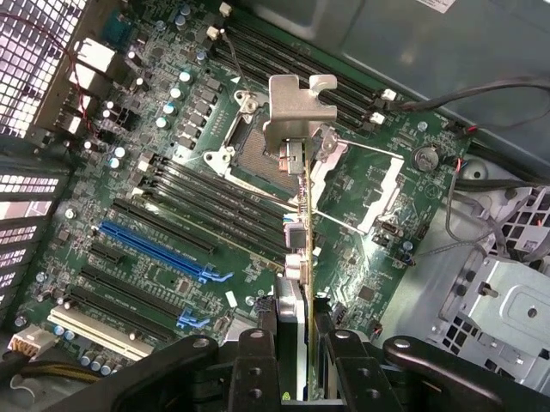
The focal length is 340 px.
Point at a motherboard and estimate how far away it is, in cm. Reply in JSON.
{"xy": [163, 248], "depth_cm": 27.9}
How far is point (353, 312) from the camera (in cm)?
28.7
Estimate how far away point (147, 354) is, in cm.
27.1
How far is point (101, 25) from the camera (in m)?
0.26
